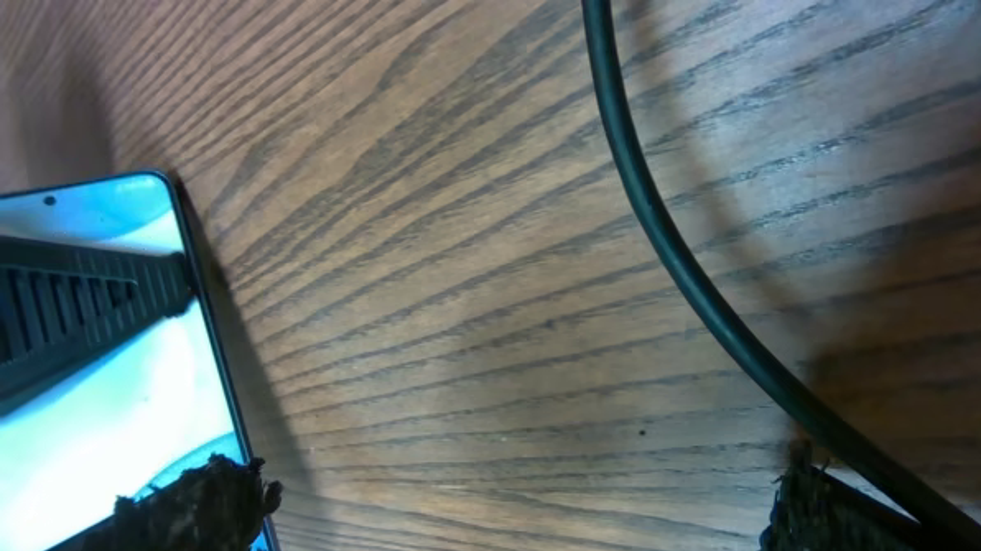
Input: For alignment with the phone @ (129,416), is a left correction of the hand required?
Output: Yes
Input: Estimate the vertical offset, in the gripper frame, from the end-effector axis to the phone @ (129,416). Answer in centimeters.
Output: Down 4.5 cm
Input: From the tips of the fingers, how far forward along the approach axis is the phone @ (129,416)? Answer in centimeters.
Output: 7.8 cm
